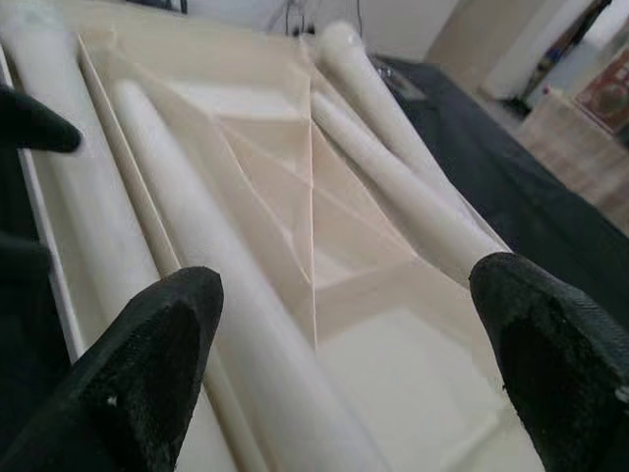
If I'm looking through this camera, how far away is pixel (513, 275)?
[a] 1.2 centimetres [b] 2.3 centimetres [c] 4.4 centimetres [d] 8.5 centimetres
d
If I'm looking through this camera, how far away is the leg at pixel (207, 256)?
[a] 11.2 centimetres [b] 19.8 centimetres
b
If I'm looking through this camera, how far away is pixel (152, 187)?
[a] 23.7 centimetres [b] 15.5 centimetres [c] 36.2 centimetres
a
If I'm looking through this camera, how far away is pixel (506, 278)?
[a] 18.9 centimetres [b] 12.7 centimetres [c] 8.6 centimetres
c
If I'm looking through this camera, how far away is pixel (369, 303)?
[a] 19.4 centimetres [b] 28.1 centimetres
b
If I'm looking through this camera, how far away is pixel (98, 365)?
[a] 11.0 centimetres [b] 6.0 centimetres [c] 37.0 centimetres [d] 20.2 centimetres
b
